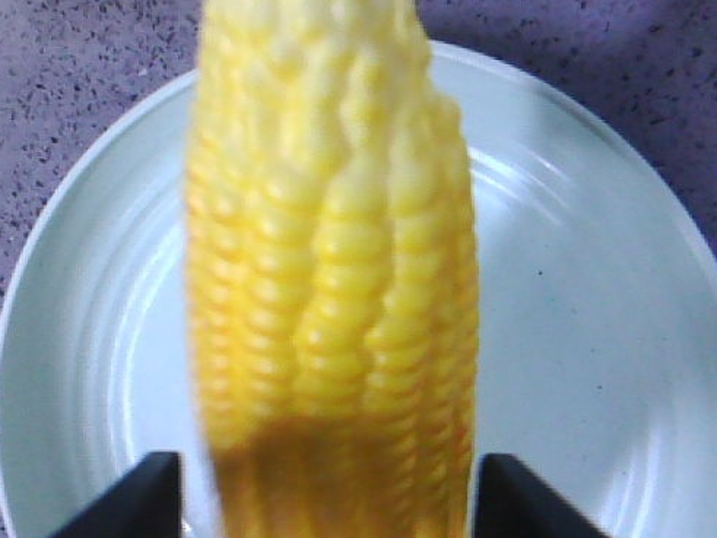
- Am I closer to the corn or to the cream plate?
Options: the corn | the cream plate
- the corn
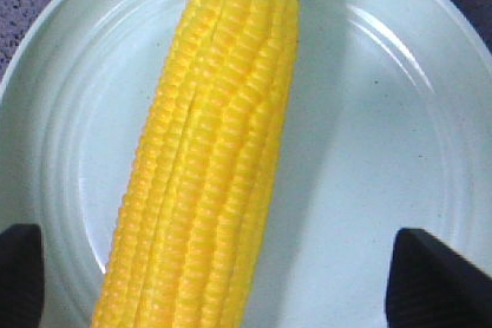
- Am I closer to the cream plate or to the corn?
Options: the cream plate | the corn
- the corn
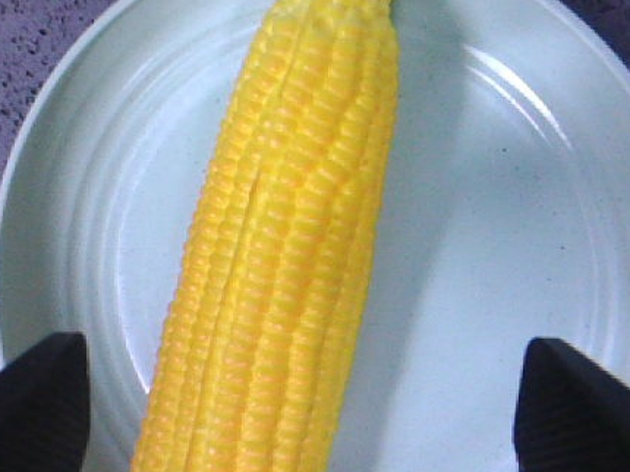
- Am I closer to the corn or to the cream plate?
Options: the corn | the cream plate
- the corn
